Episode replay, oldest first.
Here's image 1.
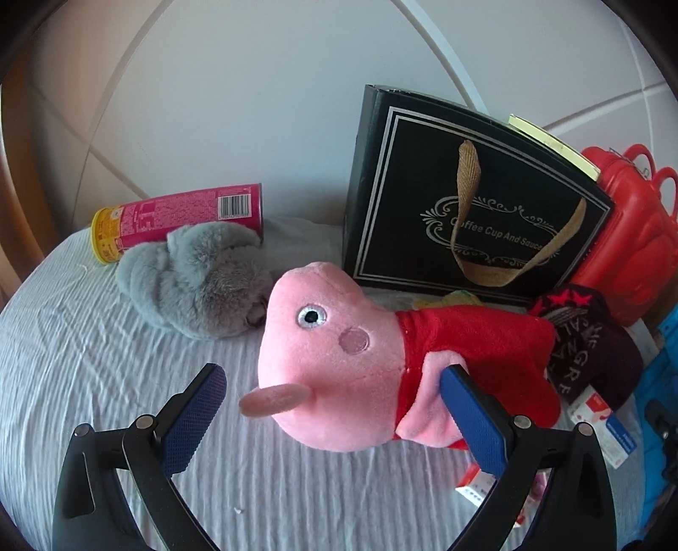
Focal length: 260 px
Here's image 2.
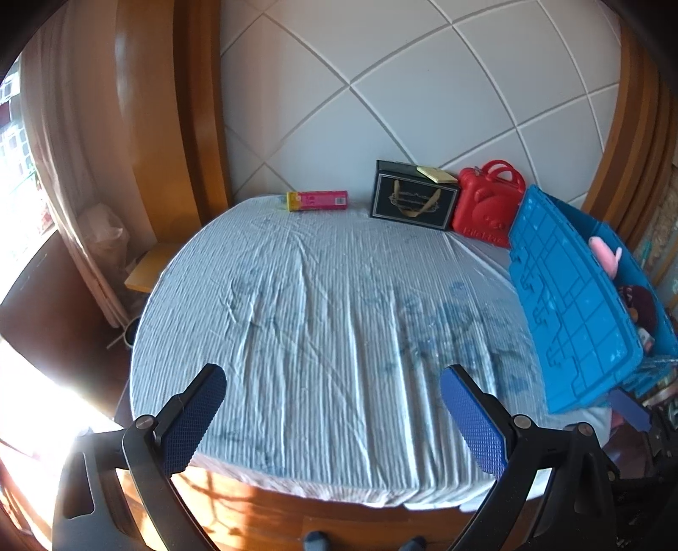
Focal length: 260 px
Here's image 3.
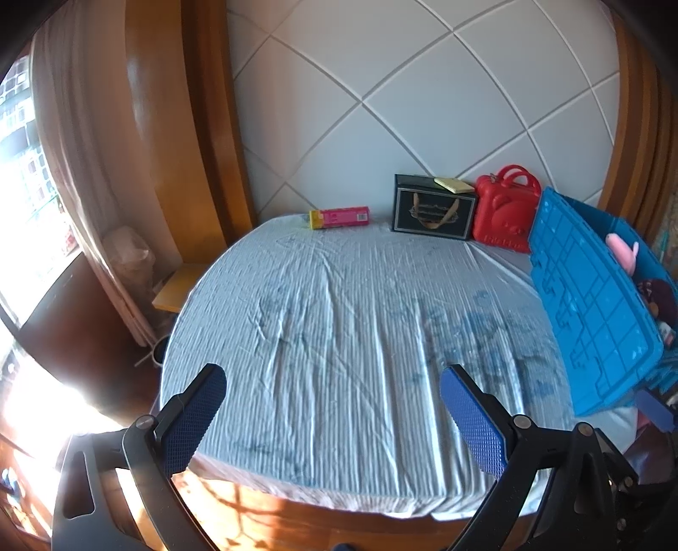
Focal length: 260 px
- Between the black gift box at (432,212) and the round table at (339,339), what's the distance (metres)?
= 0.539
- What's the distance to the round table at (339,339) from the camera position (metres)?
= 0.589
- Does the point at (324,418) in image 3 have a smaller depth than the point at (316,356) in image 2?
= Yep
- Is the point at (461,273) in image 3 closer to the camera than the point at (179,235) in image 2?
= Yep
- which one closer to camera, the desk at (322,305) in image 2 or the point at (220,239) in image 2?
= desk at (322,305) in image 2
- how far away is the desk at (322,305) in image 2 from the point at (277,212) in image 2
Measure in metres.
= 0.442
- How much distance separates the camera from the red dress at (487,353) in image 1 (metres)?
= 0.118
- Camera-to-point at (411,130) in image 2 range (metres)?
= 0.749
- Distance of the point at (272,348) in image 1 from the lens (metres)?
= 0.133
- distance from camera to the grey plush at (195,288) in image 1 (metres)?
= 0.169
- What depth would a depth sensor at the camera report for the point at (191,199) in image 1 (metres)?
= 0.231
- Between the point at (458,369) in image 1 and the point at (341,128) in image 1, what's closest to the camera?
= point at (458,369) in image 1
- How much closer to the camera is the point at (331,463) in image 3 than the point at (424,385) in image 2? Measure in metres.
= 0.098
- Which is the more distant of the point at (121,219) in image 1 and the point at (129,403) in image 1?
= point at (121,219) in image 1
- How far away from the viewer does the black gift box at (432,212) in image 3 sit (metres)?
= 0.812
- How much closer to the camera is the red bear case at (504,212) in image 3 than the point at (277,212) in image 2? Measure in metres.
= 0.180
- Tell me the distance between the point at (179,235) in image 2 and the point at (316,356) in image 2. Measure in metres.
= 0.893
